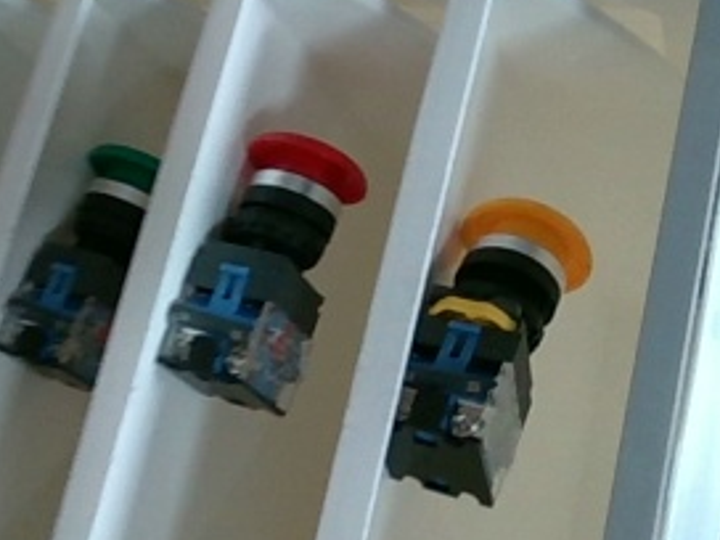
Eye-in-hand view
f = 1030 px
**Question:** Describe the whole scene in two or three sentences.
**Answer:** Three push buttons with rounded, mushroom-shaped heads lie in separate compartments divided by pale walls. From left to right, their heads are green, red and orange, and each has a dark body with a small blue part on it. The compartments have a beige bottom, and the view is tilted.

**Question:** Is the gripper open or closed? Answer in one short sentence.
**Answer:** The gripper can't be seen in this photo, so I can't tell.

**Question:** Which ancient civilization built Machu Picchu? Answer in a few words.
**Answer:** The Inca

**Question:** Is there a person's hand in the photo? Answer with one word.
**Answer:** No

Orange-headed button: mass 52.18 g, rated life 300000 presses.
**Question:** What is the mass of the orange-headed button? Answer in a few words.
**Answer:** 52.18 g

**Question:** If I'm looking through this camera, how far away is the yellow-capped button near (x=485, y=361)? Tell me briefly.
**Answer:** It's 259 millimetres away.

